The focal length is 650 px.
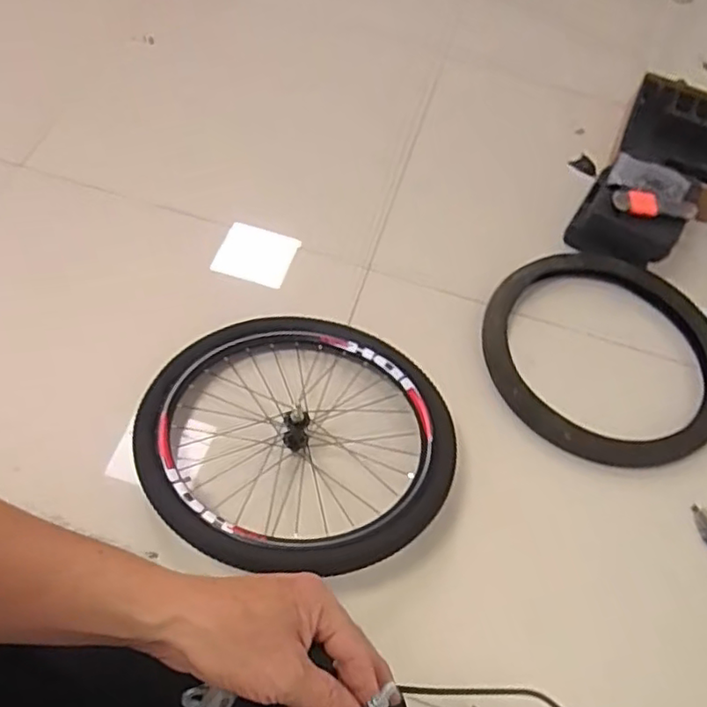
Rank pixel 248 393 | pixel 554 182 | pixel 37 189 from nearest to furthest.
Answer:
pixel 248 393 < pixel 37 189 < pixel 554 182

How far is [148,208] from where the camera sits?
159.9cm

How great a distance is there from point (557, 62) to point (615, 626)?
4.709ft

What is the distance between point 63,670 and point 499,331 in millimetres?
1056

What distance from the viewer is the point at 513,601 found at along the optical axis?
100.0 cm

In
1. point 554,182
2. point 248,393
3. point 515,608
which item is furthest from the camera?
point 554,182

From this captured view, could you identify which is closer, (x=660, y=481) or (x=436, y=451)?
(x=436, y=451)

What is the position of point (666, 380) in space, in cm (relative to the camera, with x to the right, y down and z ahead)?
(58.9, 6.8, 131.3)

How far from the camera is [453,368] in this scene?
128.2 centimetres

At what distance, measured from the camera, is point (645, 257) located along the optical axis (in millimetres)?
1423

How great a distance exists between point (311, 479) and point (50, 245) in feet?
2.780

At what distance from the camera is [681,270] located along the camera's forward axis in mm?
1496

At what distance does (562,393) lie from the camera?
127.0 cm

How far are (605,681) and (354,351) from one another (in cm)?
68.0

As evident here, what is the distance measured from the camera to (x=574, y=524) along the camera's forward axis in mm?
1102

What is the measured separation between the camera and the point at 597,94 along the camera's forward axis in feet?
5.801

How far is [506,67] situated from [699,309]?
85.4 centimetres

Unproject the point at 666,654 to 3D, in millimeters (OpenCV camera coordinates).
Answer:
(488, 485, 1017)

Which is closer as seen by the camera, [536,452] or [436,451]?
[436,451]

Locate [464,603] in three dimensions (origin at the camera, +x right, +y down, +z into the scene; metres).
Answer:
(0.173, 0.406, 1.007)

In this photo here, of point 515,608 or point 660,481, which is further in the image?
point 660,481

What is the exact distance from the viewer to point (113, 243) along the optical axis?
1.546 m

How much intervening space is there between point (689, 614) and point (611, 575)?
0.466 feet
